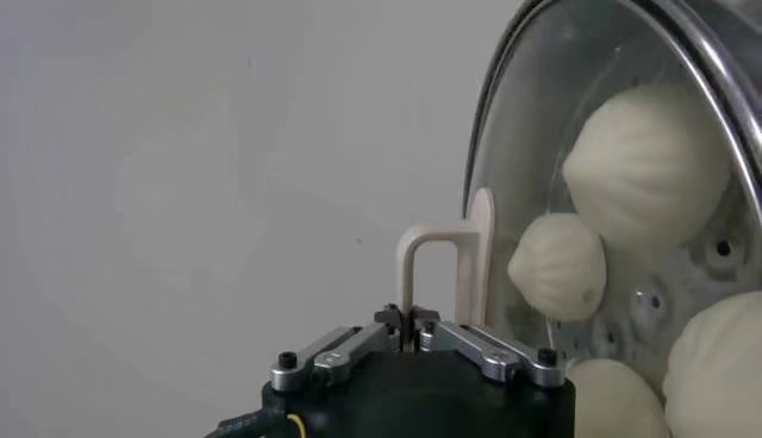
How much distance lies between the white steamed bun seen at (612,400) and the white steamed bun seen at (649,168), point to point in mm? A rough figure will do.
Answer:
It's about 124 mm.
